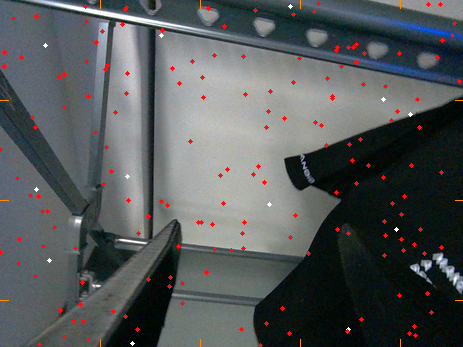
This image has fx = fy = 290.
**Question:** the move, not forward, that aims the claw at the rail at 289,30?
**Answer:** right: 1.7 inches, then up: 2.1 inches

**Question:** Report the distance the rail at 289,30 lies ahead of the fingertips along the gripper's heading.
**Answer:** around 8.6 inches

